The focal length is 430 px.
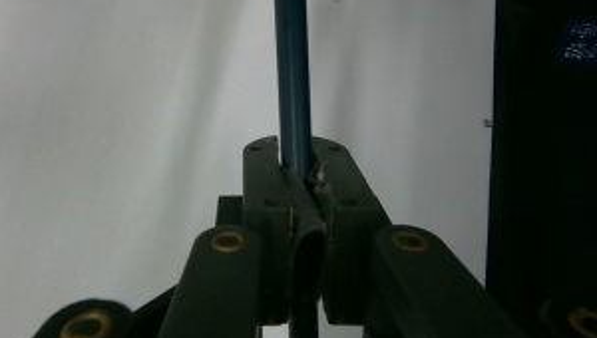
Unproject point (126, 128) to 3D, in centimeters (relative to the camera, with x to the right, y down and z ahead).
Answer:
(-6.6, -1.6, 15.9)

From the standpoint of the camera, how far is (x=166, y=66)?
0.167m

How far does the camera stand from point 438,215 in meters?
0.157

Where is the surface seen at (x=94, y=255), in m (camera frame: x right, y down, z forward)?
(-0.071, 0.030, 0.146)

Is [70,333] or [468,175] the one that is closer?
[70,333]

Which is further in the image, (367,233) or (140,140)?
(140,140)

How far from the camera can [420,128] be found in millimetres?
165

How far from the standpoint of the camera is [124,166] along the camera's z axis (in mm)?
155

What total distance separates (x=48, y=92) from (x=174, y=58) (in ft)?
0.170

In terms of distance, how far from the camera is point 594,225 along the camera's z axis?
18.7 centimetres

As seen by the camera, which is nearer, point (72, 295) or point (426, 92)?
point (72, 295)

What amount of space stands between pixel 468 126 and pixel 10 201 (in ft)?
0.564

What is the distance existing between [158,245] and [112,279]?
1.9 centimetres

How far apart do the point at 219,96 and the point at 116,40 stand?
0.051 meters

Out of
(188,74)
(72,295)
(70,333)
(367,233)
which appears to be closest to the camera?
(70,333)

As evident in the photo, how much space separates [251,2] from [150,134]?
70mm

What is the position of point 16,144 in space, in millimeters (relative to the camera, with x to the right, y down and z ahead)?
(-108, -9, 155)

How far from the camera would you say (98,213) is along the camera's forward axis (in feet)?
0.491

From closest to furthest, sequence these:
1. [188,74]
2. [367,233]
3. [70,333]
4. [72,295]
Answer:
[70,333], [367,233], [72,295], [188,74]

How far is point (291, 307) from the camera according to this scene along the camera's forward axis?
0.276ft

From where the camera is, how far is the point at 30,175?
0.152 m

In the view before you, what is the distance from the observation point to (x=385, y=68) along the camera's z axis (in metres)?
0.172

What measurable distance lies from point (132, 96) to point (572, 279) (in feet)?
0.616
